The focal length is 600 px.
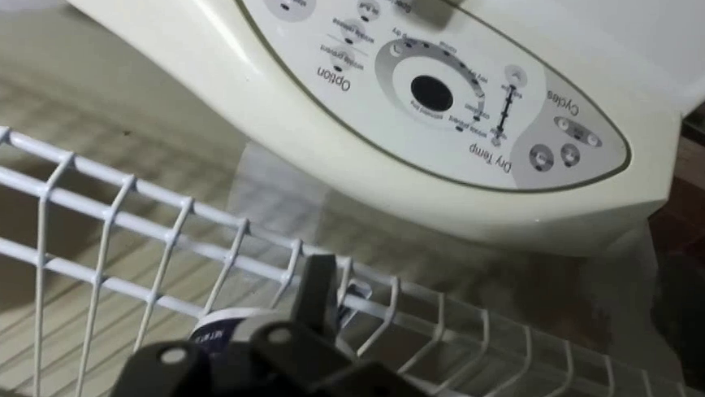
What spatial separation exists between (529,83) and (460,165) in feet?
0.30

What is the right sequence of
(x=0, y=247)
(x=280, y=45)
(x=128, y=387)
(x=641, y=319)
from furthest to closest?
(x=641, y=319) > (x=280, y=45) > (x=0, y=247) > (x=128, y=387)

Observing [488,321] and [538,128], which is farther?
[538,128]

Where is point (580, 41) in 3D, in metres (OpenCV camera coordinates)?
(0.197, -0.136, 0.506)

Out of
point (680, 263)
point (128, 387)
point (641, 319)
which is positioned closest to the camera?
point (128, 387)

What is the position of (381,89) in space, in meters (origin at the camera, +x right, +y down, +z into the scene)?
(0.021, -0.077, 0.424)

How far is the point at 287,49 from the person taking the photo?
414mm

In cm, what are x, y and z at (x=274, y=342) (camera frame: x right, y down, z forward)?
(-1.5, 2.7, 11.3)

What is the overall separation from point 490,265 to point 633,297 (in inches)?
9.31

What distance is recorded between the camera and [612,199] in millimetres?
473

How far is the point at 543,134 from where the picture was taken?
0.45m

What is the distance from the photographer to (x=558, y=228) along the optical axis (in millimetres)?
483

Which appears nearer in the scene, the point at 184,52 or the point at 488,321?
the point at 488,321

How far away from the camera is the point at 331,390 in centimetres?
9.1

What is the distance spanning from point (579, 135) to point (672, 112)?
13.3 centimetres

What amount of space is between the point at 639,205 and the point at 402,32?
0.803ft

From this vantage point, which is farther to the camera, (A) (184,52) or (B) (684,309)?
(A) (184,52)

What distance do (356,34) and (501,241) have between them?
202 millimetres

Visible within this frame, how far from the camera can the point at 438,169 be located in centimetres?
43.0

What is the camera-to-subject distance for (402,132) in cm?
42.4

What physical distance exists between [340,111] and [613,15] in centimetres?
24.9

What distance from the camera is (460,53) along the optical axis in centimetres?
44.8

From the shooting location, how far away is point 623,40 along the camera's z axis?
1.634 ft
